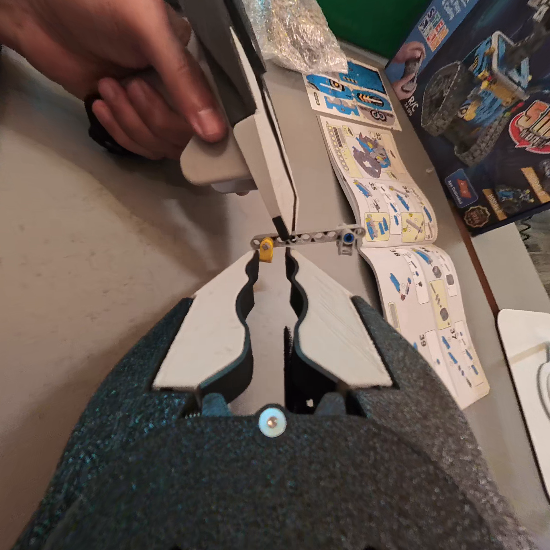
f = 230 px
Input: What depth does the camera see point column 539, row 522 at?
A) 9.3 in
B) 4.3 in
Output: A) 9.3 in
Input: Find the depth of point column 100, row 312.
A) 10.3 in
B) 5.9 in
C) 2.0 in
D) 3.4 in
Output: B) 5.9 in
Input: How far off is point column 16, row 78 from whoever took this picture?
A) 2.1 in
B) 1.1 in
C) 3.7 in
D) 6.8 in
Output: D) 6.8 in
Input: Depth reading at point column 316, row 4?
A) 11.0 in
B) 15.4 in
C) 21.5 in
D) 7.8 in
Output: A) 11.0 in
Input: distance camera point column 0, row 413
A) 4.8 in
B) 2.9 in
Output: A) 4.8 in
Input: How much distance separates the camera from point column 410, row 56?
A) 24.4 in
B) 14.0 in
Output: B) 14.0 in
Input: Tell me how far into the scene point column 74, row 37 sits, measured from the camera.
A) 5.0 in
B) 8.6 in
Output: A) 5.0 in
